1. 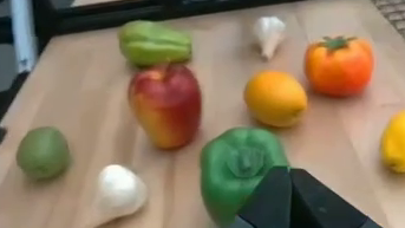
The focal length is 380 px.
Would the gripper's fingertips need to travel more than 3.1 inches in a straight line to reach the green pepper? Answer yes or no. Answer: yes
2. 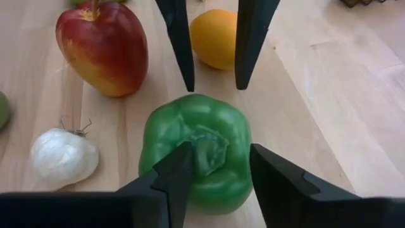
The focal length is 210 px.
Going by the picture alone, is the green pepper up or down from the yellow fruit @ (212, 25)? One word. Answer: down
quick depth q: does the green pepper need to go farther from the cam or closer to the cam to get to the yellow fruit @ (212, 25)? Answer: farther
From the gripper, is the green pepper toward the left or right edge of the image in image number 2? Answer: left
